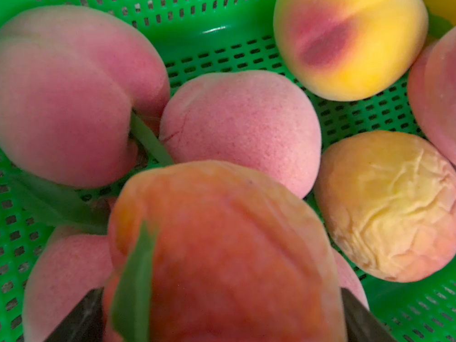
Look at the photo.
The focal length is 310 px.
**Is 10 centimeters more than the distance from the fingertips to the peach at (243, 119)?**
yes

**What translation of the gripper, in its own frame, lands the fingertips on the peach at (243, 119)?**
right: 1.0 centimeters, up: 3.9 centimeters, forward: 4.2 centimeters

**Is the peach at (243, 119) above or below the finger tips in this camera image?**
above

